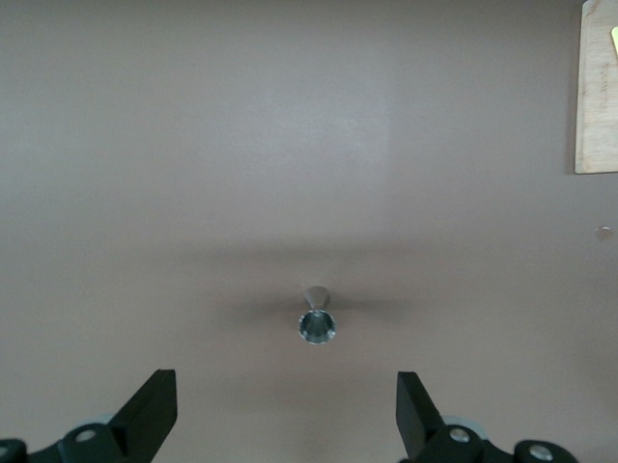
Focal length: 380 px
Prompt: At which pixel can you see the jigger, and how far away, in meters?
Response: (318, 323), 0.495m

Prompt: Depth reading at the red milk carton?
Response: red milk carton not found

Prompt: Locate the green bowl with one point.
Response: can't see any green bowl

